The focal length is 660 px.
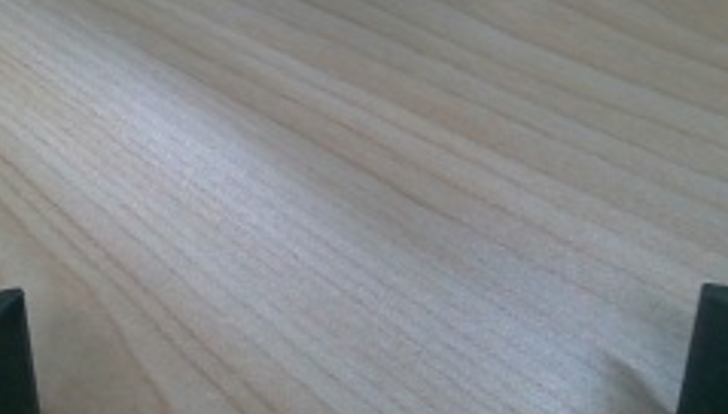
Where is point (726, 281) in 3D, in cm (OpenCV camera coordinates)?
(5.8, 1.2, 11.3)

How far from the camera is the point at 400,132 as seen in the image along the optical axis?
12.3cm

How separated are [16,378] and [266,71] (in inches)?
3.01

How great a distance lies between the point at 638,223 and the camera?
117 mm

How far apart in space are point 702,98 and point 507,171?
0.139 feet

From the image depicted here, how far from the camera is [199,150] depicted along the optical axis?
117 millimetres

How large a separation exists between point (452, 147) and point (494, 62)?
23 mm

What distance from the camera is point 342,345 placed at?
0.101 m

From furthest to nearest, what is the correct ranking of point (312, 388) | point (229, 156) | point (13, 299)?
point (229, 156), point (312, 388), point (13, 299)

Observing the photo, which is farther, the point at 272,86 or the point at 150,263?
the point at 272,86

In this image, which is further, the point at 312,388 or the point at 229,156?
the point at 229,156

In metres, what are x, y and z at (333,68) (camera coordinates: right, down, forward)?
(-0.006, -0.026, 0.130)

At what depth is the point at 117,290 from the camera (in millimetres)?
102

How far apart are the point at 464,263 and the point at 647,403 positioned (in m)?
0.034

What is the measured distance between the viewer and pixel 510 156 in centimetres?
12.3

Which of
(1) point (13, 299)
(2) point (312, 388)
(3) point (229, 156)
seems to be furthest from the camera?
(3) point (229, 156)

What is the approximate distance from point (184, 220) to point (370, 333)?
1.44 inches

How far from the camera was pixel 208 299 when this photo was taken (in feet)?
0.337

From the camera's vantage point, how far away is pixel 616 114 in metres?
0.130

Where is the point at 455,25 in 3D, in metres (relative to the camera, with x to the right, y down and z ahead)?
(0.018, -0.036, 0.138)

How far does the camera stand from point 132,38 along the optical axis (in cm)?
13.0

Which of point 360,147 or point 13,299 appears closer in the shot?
point 13,299
